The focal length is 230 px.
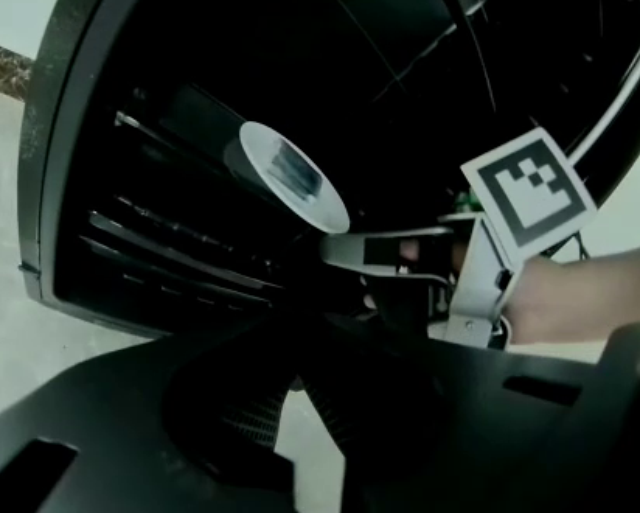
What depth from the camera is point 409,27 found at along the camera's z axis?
0.25 m

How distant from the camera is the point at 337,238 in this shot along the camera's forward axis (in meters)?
0.18

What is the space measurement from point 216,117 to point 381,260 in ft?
0.74

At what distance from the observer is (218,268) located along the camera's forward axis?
0.772ft

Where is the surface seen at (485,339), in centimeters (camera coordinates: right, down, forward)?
(9.5, 5.2, 12.6)

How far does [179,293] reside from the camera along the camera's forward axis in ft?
0.90

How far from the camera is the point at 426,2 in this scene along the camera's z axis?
0.22 m

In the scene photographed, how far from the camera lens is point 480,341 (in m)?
0.13

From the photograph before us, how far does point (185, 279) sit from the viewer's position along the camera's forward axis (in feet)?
0.86

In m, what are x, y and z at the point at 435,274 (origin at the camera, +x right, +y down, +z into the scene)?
(0.070, 0.013, 0.141)

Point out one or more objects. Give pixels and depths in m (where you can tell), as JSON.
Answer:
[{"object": "fridge shelves", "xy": [170, 247], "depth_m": 0.197}, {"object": "plate", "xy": [317, 201]}]

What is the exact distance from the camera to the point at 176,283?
10.33 inches
